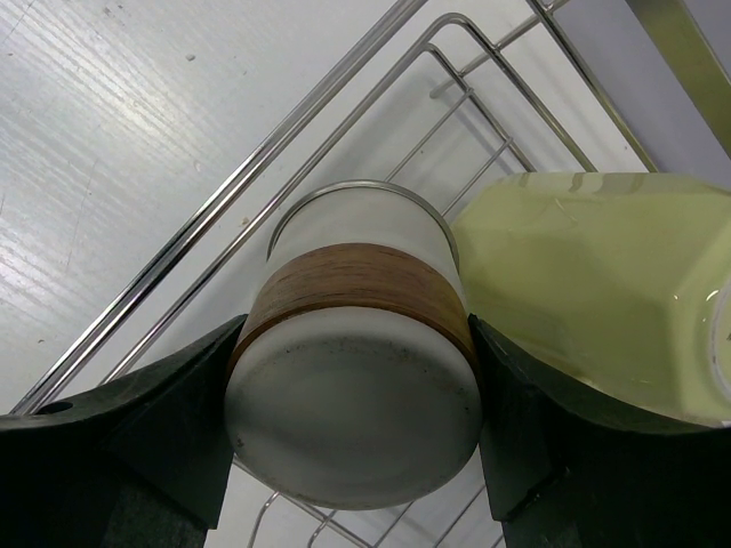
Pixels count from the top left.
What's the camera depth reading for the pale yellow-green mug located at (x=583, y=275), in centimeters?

Close to 12.5 cm.

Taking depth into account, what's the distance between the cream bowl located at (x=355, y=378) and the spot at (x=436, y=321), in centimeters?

Somewhere around 2.3 cm.

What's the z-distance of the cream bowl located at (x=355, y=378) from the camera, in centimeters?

The camera is 9.9 cm from the cream bowl located at (x=355, y=378).

